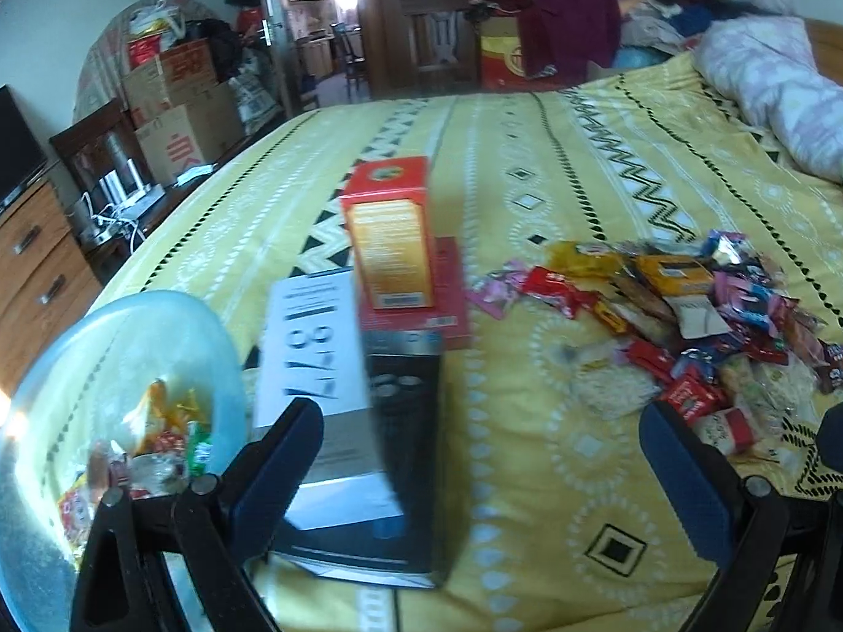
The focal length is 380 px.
Carrying the pale blue bowl located at 193,311 to the black box located at 408,433 means a horizontal move to the right in the frame.
The way the black box located at 408,433 must go, vertically in the frame, to land at the orange box located at 393,237 is up.
Which way the orange box located at 393,237 moves to reach the pale blue bowl located at 193,311, left or right in the image: left.
To reach the flat red box located at 451,304, the pale blue bowl located at 193,311 would have to move horizontally in the image, toward the right.
In this photo, the way the flat red box located at 451,304 must go, left or right, to reach the white box located at 313,354 is left.
toward the white box located at 313,354, the camera-relative depth direction for the flat red box located at 451,304: closer
